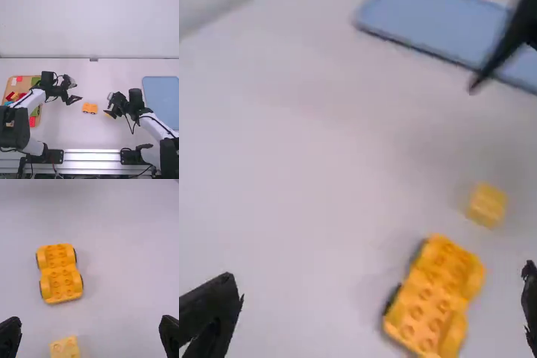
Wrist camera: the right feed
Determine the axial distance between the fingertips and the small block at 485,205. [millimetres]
190 millimetres
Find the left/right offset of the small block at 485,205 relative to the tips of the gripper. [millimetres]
right by 109 millimetres
